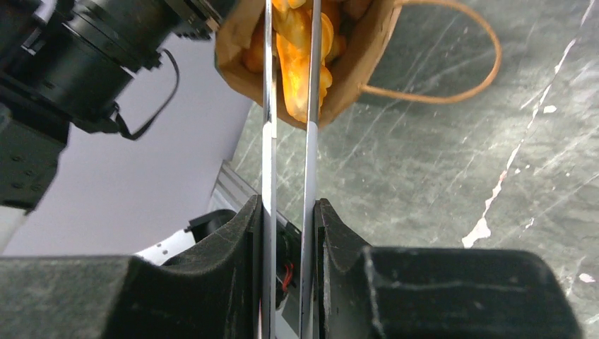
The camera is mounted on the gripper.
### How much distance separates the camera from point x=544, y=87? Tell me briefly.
The camera is 27.6 cm from point x=544, y=87.

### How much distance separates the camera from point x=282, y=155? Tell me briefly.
The camera is 54.8 cm from point x=282, y=155.

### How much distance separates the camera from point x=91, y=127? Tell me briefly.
The camera is 24.2 cm from point x=91, y=127.

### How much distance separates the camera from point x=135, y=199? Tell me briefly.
The camera is 61.5 cm from point x=135, y=199.

